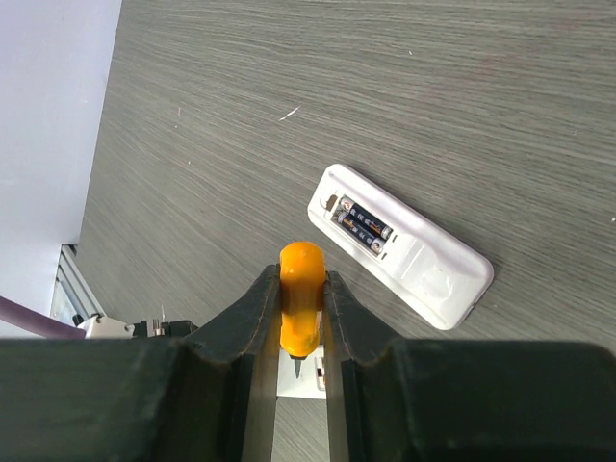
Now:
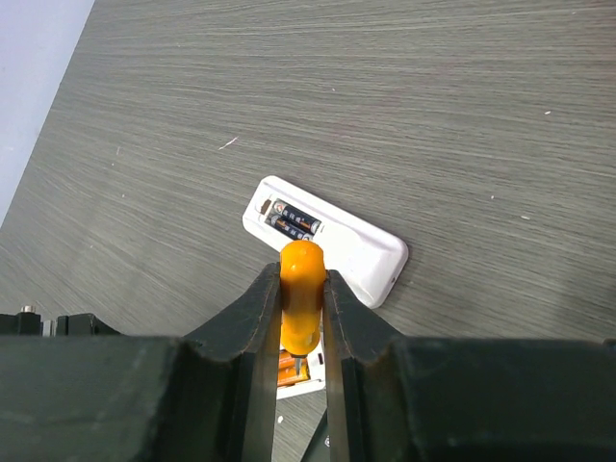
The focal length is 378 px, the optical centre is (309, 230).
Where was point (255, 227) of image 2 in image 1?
[321, 223]
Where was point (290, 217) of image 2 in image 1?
[358, 217]
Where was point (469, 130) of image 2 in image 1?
[591, 124]
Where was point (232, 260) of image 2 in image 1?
hidden
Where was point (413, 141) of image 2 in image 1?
[511, 132]
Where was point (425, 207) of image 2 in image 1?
[520, 220]
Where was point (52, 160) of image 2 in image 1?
[121, 116]
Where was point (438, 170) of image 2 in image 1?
[541, 175]
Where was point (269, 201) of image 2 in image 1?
[334, 197]
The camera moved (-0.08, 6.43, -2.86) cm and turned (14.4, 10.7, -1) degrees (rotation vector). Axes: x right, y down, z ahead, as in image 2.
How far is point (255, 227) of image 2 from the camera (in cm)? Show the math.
Same point in image 1: (321, 223)
Lens distortion: small
Without the rotation = (321, 223) rotated by (-14.4, -10.7, 1) degrees = (248, 320)
Parallax in y = 320 - 227 = 93 px
Pixels from centre = 320 - 230 = 90 px
Depth = (focal length * move down - pixels from centre * move ahead) / parallax = (378 * 6.43 - 90 * (-2.86)) / 93 = (2430.54 - (-257.4)) / 93 = 2687.94 / 93 = 28.9 cm
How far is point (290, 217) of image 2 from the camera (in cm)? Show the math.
Same point in image 1: (358, 217)
Lens distortion: small
Without the rotation = (358, 217) rotated by (-14.4, -10.7, 1) degrees = (286, 314)
Parallax in y = 314 - 217 = 97 px
Pixels from centre = 314 - 230 = 84 px
Depth = (focal length * move down - pixels from centre * move ahead) / parallax = (378 * 6.43 - 84 * (-2.86)) / 97 = (2430.54 - (-240.24)) / 97 = 2670.78 / 97 = 27.5 cm
